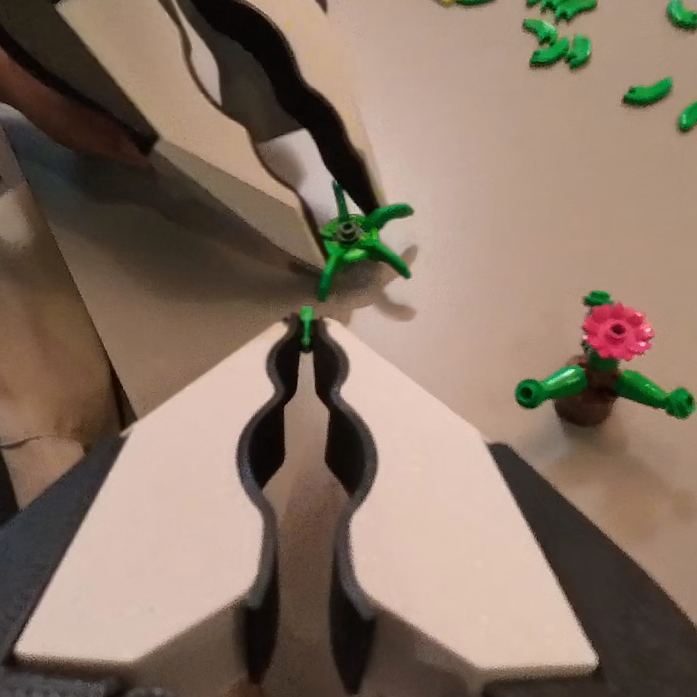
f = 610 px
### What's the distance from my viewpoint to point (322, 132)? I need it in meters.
0.197

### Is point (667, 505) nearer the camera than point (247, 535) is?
No.

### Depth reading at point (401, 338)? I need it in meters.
0.195

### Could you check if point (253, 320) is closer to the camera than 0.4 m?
Yes.

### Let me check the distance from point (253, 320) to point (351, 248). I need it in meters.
0.040

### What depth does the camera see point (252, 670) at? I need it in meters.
0.072

